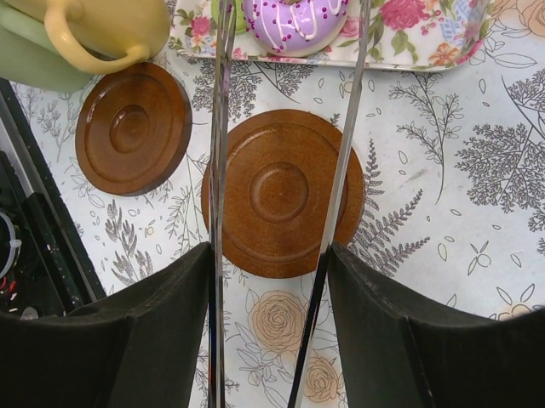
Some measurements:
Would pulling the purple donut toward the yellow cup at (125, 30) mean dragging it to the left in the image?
Yes.
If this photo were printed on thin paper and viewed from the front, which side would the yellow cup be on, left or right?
Left.
